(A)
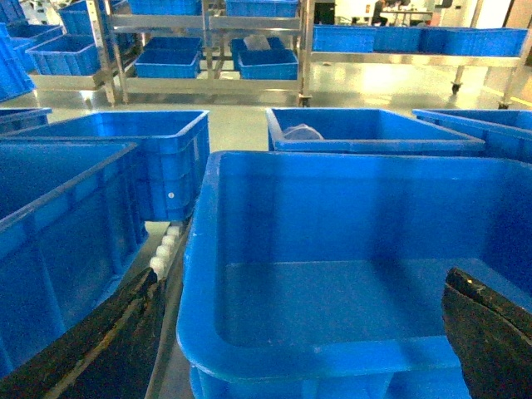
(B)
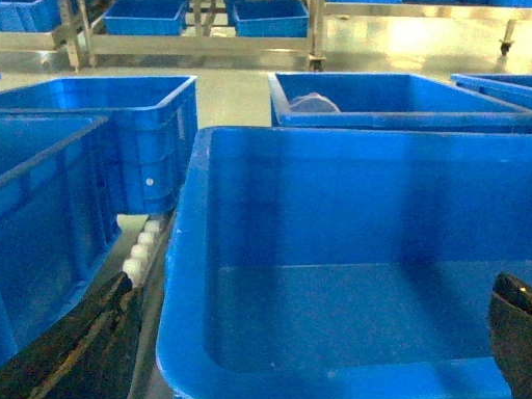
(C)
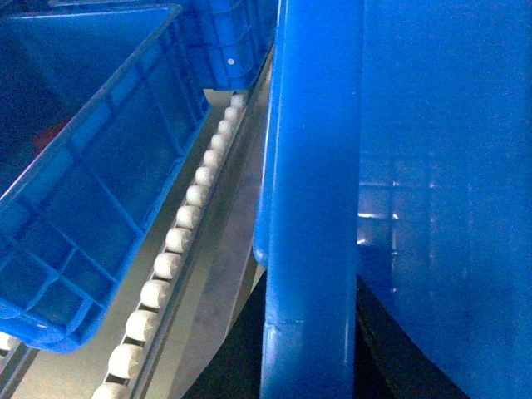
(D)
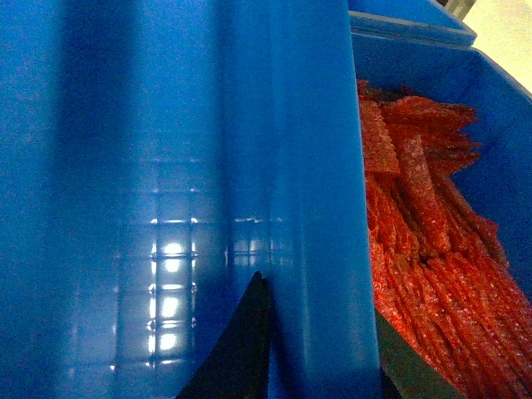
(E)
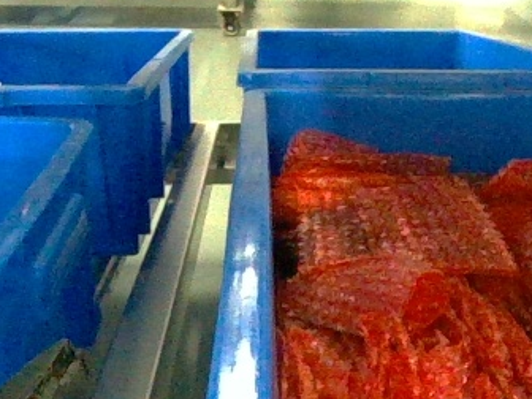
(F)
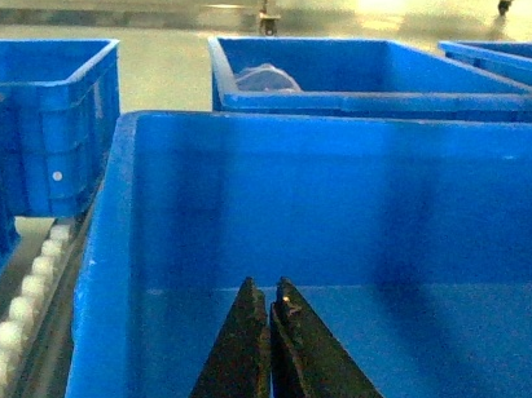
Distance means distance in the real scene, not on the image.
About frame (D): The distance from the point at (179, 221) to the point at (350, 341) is 16.2 centimetres.
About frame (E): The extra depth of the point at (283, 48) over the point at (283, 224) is 49.7 centimetres.
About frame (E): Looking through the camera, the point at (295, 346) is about 34.2 centimetres away.
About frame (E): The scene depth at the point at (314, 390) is 30.0 centimetres.
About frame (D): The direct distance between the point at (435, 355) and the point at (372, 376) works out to 19.5 centimetres.
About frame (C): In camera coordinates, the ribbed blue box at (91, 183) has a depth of 32.0 centimetres.
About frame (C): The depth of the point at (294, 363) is 6.1 centimetres.
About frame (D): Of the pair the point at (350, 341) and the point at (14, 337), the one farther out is the point at (14, 337).
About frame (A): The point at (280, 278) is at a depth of 45.2 centimetres.
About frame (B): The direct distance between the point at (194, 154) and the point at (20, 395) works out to 27.9 centimetres.
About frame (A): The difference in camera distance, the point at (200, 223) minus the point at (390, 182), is -20.9 centimetres.
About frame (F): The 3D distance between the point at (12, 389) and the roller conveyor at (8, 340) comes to 4.8 centimetres.
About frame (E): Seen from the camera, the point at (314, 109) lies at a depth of 56.0 centimetres.
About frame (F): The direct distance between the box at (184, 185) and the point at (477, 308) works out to 28.5 centimetres.
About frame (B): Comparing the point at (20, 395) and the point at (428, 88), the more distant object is the point at (428, 88).
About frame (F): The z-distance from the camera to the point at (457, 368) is 42.4 centimetres.
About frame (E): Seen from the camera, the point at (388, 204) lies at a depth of 47.4 centimetres.
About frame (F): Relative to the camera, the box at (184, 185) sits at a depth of 41.3 centimetres.
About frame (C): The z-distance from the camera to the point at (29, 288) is 27.2 centimetres.
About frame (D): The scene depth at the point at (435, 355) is 22.0 centimetres.
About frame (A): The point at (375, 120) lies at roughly 97.4 centimetres from the camera.
